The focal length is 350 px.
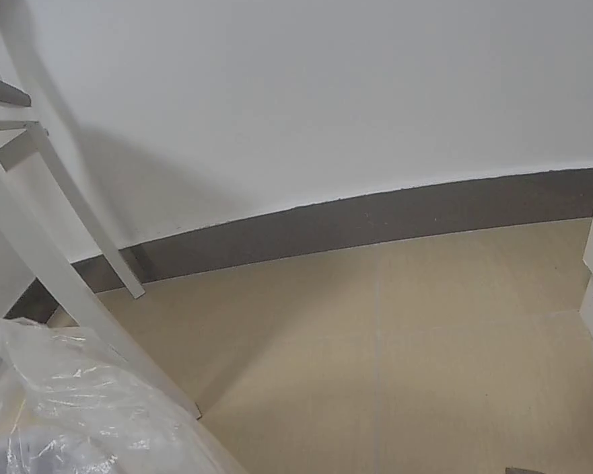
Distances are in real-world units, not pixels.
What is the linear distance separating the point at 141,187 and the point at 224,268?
0.699ft

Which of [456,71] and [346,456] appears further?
[456,71]

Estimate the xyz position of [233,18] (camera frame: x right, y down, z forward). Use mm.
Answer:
(-88, -291, 437)

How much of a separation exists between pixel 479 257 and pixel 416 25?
33.5 cm

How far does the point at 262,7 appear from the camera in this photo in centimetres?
42.4

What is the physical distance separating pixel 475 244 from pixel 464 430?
0.313 meters

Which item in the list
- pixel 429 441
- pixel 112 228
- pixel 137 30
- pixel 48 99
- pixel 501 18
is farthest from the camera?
pixel 112 228

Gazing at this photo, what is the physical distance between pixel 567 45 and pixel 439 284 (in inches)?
14.95

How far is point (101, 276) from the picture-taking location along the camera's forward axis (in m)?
0.742

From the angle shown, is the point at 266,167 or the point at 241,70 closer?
the point at 241,70

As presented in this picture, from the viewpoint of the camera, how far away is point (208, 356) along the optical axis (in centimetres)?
49.2

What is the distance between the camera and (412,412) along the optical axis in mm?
322

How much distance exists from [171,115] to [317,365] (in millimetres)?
425

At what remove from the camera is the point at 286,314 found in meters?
0.514

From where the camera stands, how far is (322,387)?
0.388 metres

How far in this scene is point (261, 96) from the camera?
0.491m

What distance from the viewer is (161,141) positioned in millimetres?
553

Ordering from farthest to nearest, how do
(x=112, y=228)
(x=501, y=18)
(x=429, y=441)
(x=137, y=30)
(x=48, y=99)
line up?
(x=112, y=228)
(x=48, y=99)
(x=137, y=30)
(x=501, y=18)
(x=429, y=441)

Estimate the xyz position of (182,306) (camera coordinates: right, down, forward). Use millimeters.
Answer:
(-210, 122, 618)

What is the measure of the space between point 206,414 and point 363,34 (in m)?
0.524

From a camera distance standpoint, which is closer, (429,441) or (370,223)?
(429,441)

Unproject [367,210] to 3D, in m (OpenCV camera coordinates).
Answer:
(0.113, -0.044, 0.555)

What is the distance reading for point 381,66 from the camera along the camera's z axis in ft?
1.440
